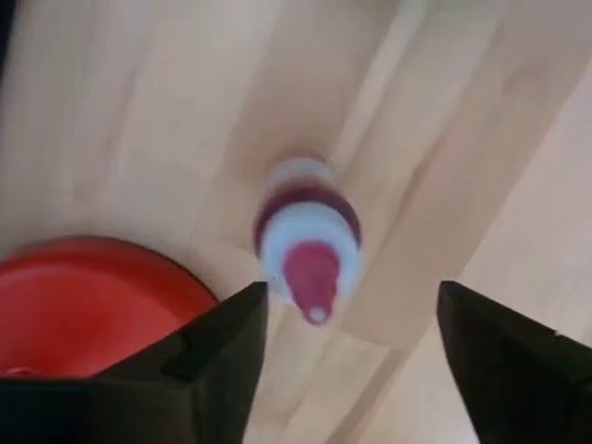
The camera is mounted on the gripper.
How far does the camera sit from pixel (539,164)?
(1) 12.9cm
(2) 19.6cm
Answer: 2
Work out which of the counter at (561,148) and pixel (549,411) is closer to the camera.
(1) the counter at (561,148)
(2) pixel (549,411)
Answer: 2
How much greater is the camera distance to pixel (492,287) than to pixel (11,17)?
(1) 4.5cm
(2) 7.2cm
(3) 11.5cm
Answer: 1
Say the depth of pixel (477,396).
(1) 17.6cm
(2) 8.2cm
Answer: 2
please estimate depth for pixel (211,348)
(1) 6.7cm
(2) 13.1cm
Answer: 1
